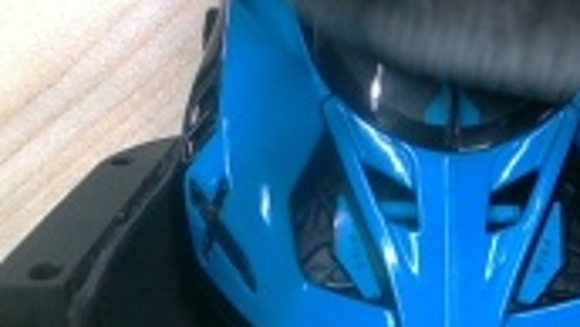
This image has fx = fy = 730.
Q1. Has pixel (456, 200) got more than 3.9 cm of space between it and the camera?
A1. yes

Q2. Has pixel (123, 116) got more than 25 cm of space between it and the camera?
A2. no

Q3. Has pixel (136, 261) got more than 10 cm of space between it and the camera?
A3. no

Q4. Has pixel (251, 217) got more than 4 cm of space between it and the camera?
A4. yes

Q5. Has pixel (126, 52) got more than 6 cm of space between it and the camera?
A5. yes

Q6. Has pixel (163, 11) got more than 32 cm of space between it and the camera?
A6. no

